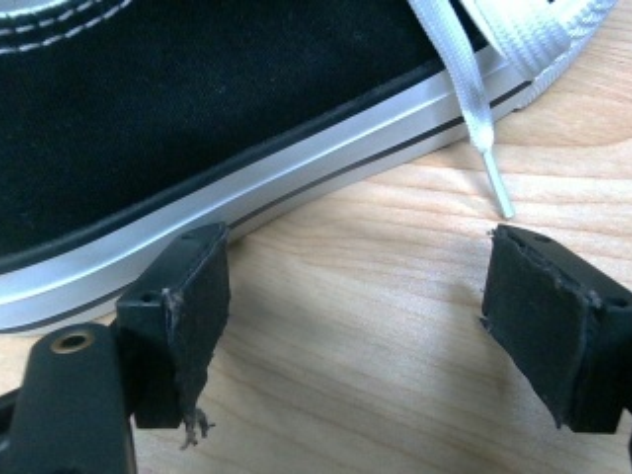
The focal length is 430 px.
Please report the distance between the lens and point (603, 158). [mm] About 130 millimeters
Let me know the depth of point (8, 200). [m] About 0.073 meters
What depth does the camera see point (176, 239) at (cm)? About 8.9 centimeters
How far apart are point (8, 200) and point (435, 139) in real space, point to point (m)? About 0.104 meters
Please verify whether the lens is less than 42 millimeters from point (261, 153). No
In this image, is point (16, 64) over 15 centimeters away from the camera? No
